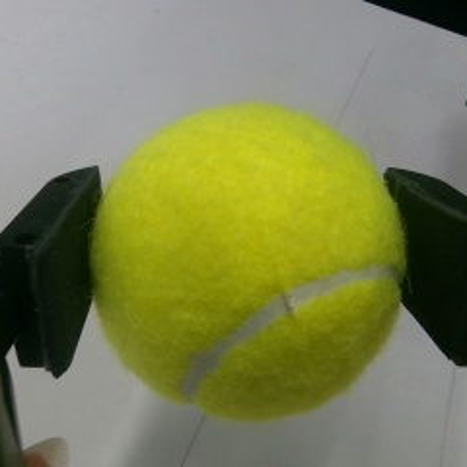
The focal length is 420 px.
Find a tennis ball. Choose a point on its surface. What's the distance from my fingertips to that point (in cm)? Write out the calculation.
Where the fingertips would meet: pixel (232, 215), depth ≈ 10.8 cm
Tennis ball: pixel (246, 244), depth ≈ 5.7 cm
Ahead = object depth - fingertip depth = 5.7 - 10.8 = -5.1 cm
Right of the fingertips ≈ 0.0 cm
Down from the fingertips ≈ 0.6 cm
Distance = √(ahead² + right² + down²) = √((-5.1)² + 0.0² + 0.6²) = 5.1 cm
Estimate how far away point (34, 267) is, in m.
0.07
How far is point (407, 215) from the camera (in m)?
0.09
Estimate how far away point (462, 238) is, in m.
0.08
